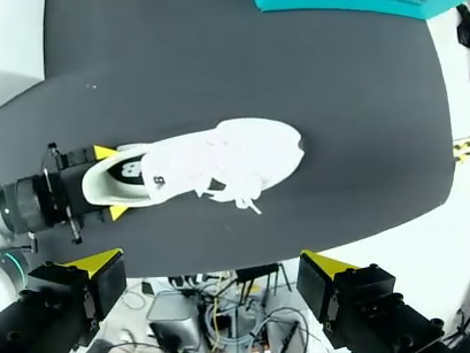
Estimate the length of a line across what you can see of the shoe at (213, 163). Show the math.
Physical size ≈ 25.0 cm
Edges: (103, 159), (296, 167)
Size in the image = √((296 - 103)² + (167 - 159)²) = 193 px
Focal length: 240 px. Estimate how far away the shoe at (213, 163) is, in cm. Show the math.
Distance = focal length · physical size / size in the image = 240 · 25.0 / 193 = 31.1 cm
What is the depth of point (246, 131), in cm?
30.1
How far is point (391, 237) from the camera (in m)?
1.106
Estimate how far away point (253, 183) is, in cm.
29.1
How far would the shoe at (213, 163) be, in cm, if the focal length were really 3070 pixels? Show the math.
Distance = focal length · physical size / size in the image = 3070 · 25.0 / 193 = 397.7 cm
